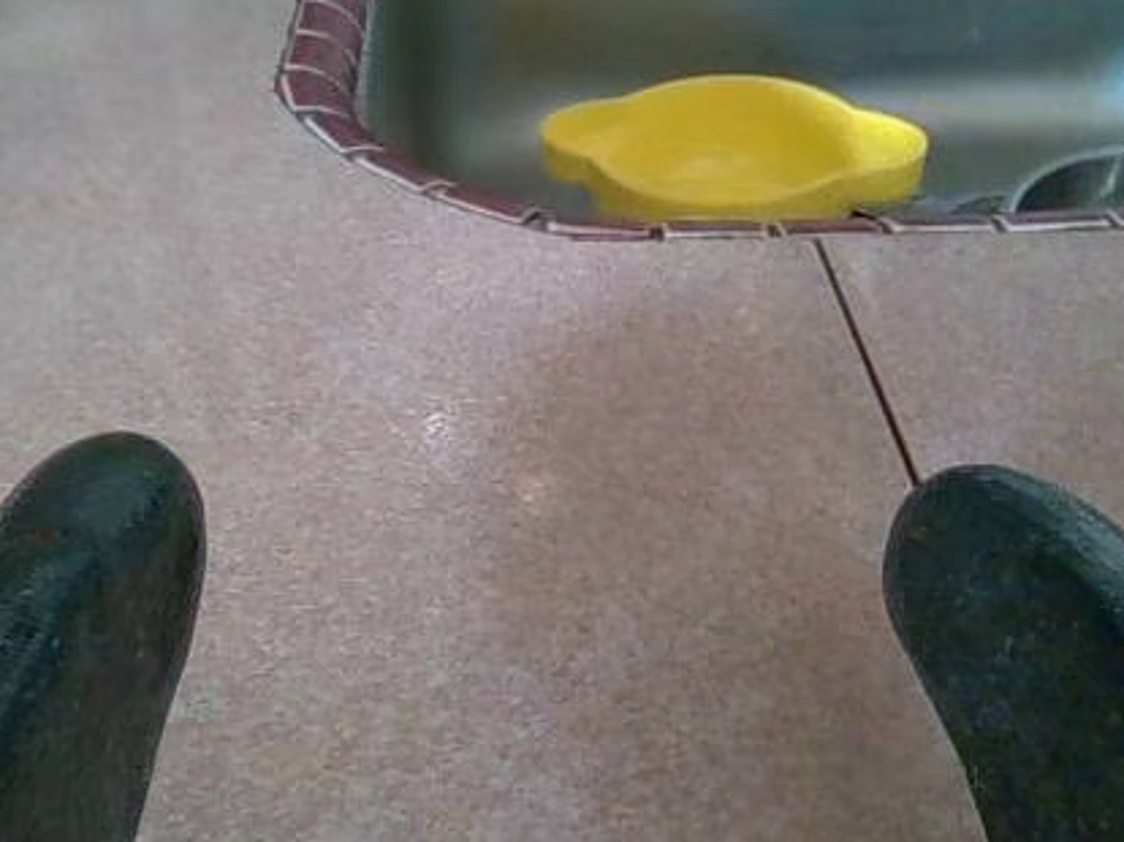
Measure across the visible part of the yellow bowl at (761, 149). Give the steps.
Actual size ≈ 14.0 cm
Edges: (544, 149), (927, 149)
Apparent size = 927 - 544 = 383 px
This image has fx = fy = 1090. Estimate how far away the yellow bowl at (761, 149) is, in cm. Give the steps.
Depth = focal length · actual size / apparent size = 1090 · 14.0 / 383 = 39.8 cm
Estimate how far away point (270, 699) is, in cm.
12.5
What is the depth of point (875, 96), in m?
0.498
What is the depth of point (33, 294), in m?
0.183
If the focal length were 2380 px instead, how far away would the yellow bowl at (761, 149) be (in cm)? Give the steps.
Depth = focal length · actual size / apparent size = 2380 · 14.0 / 383 = 87.0 cm
